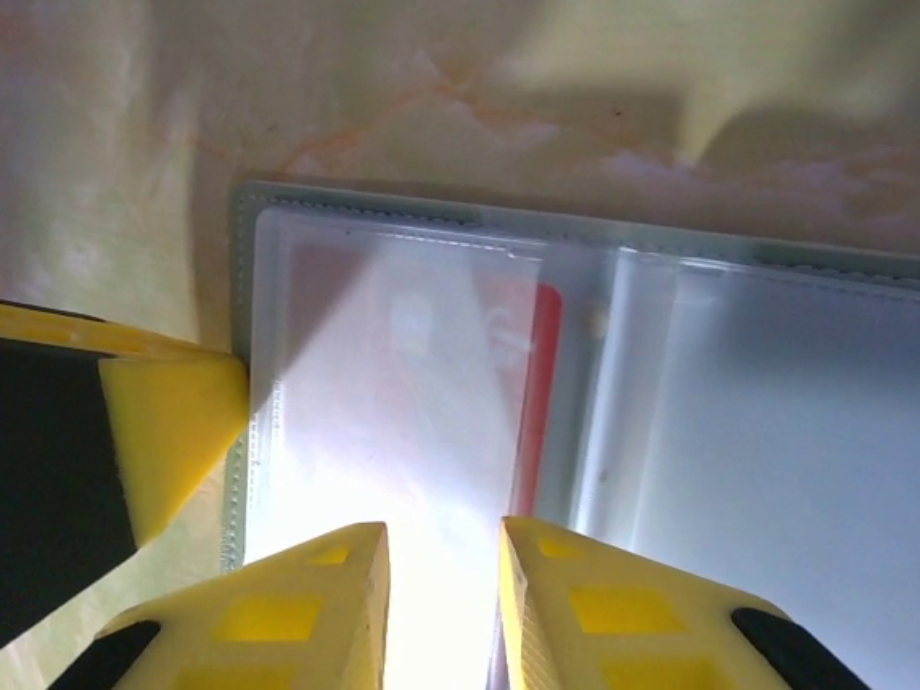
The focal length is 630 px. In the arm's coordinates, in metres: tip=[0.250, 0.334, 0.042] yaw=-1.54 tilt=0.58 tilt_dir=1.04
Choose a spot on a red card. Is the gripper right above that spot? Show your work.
Red card: pixel (538, 385)
Going straight down, the gripper lands at: (506, 490)
Gap right in the image ≈ 0.007 m
Gap up in the image ≈ 0.021 m
Image right, in the arm's axes = (cos(yaw), sin(yaw)) = (cos(-1.54), sin(-1.54)) = (0.031, -1.000)
Image up, in the arm's axes = (-sin(yaw), cos(yaw)) = (1.000, 0.031)
Move = gap right × image right + gap up × image up = 0.007 × (0.031, -1.000) + 0.021 × (1.000, 0.031) = (0.021, -0.006) m
Goal = tip + move = (0.250, 0.334) + (0.021, -0.006) = (0.271, 0.328) m
Distance to move = √(0.021² + (-0.006)²) = 0.022 m
Lined up (within 0.02 m)? 0.022 ≥ 0.02, so no
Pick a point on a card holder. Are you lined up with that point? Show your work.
Card holder: pixel (766, 433)
Going straight down, the gripper lands at: (506, 490)
Gap right in the image ≈ 0.042 m
Gap up in the image ≈ 0.018 m
Image right, in the arm's axes = (cos(yaw), sin(yaw)) = (cos(-1.54), sin(-1.54)) = (0.031, -1.000)
Image up, in the arm's axes = (-sin(yaw), cos(yaw)) = (1.000, 0.031)
Move = gap right × image right + gap up × image up = 0.042 × (0.031, -1.000) + 0.018 × (1.000, 0.031) = (0.019, -0.041) m
Goal = tip + move = (0.250, 0.334) + (0.019, -0.041) = (0.269, 0.293) m
Distance to move = √(0.019² + (-0.041)²) = 0.045 m
Lined up (within 0.02 m)? 0.045 ≥ 0.02, so no
